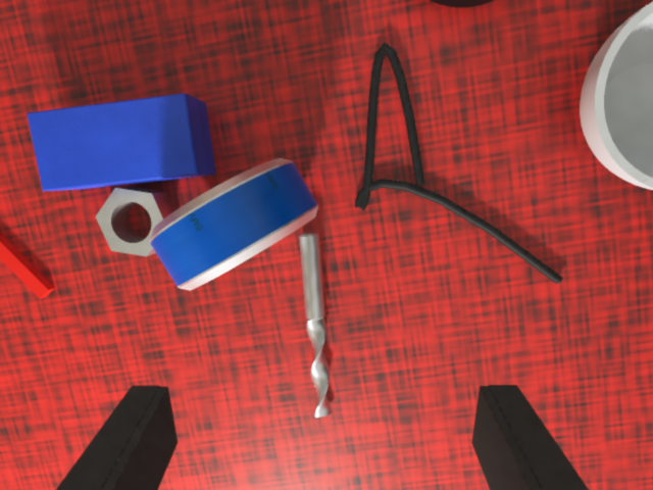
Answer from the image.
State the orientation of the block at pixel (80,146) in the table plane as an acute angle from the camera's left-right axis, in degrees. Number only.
6

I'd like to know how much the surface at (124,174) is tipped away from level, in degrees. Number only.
0

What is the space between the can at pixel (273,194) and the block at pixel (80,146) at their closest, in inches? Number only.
0.7

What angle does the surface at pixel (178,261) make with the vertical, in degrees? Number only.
57

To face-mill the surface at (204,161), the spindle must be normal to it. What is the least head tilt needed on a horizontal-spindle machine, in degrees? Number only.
0

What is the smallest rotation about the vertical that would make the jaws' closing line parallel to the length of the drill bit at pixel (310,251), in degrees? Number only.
86

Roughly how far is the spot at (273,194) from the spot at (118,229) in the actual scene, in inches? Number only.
4.9

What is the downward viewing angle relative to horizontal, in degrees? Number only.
80

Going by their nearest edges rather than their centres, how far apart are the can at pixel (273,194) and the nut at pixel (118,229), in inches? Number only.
0.4

